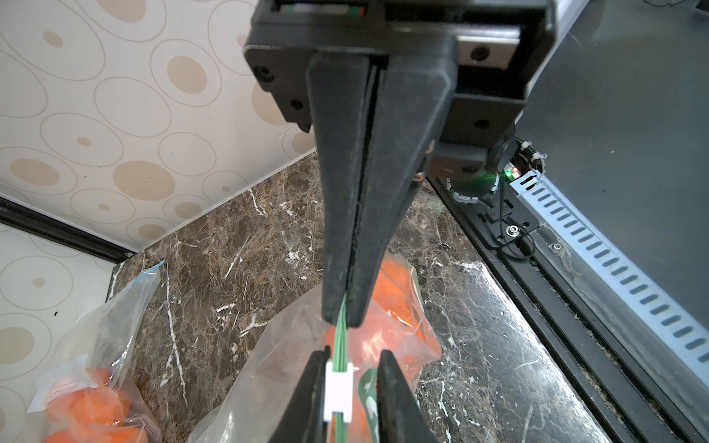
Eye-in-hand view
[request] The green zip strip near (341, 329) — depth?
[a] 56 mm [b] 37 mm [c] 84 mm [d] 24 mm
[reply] [c] 84 mm
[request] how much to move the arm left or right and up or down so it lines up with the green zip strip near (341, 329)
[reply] 4 mm left, 19 mm up
